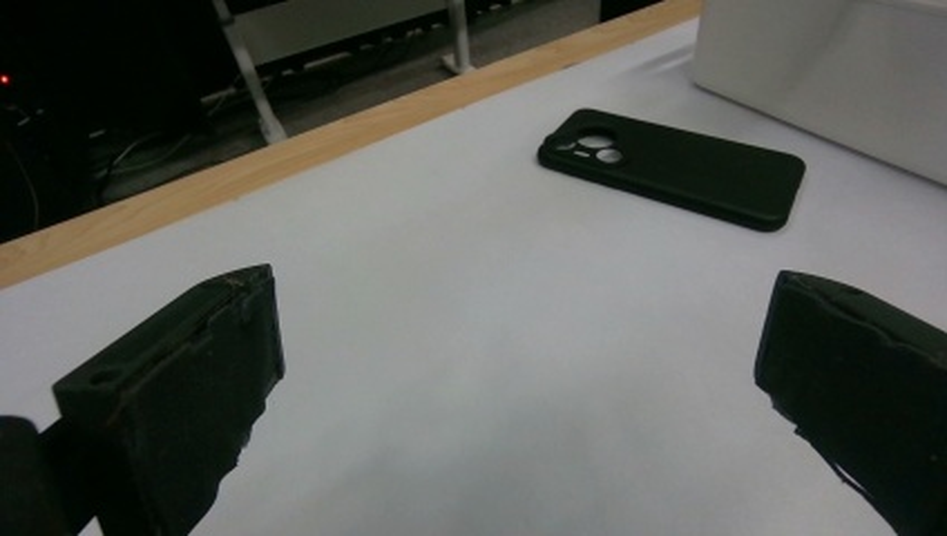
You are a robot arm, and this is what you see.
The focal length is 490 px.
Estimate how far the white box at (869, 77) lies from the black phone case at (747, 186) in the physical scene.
about 10.1 cm
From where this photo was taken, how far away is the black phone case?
about 29.5 cm
